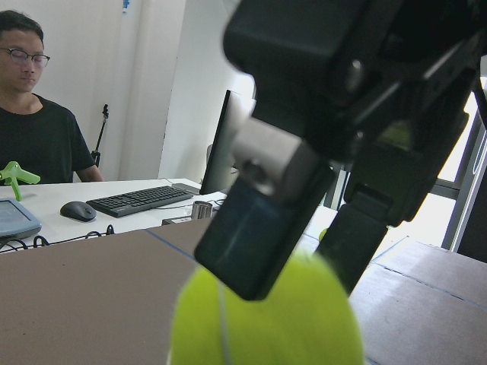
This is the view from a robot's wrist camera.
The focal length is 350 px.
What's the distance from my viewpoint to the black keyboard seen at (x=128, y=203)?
121.5 centimetres from the camera.
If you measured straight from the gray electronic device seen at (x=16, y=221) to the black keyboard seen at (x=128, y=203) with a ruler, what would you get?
About 38.1 centimetres.
